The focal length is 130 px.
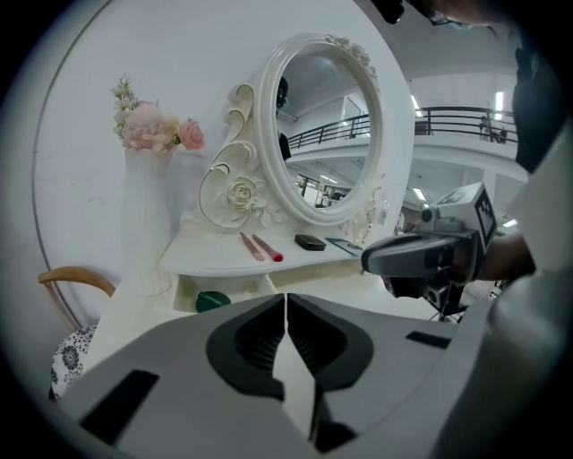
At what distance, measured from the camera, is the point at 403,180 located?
28.51 inches

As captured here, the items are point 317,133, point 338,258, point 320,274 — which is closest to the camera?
point 338,258

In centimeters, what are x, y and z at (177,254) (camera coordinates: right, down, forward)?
(-16.5, 3.7, 17.3)

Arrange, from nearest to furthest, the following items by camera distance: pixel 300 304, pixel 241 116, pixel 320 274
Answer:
1. pixel 300 304
2. pixel 241 116
3. pixel 320 274

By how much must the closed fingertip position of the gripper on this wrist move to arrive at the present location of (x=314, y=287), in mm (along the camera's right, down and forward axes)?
(70, 101, 232)

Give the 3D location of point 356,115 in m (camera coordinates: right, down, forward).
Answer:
(2.222, -3.593, 3.179)

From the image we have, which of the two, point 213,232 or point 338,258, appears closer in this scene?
point 213,232

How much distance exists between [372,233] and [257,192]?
0.466 metres

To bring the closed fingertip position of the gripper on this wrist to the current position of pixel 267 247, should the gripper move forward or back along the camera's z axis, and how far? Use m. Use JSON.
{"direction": "forward", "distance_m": 0.154}

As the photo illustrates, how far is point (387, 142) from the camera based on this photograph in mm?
441

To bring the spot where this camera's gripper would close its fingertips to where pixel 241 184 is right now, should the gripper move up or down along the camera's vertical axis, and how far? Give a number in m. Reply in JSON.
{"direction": "up", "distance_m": 0.146}

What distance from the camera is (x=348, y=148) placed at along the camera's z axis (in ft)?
10.674

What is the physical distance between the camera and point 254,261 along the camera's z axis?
0.217 m

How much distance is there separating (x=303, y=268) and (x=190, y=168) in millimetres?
413

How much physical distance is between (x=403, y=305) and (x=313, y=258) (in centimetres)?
36.9

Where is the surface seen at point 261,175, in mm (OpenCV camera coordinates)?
(-53, -122, 286)

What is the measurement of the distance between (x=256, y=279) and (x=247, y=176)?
209 mm

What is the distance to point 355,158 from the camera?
322.3cm

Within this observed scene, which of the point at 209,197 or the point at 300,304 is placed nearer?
the point at 300,304

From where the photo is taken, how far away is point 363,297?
13.35 inches

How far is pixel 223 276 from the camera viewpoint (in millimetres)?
175

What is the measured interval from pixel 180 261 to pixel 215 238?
102 millimetres

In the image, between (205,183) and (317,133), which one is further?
(317,133)

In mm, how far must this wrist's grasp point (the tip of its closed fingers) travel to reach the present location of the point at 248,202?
220

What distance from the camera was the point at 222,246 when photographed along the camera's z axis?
0.234 meters

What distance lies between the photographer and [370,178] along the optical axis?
47.8 cm

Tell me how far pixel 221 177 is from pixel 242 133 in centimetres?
10.1
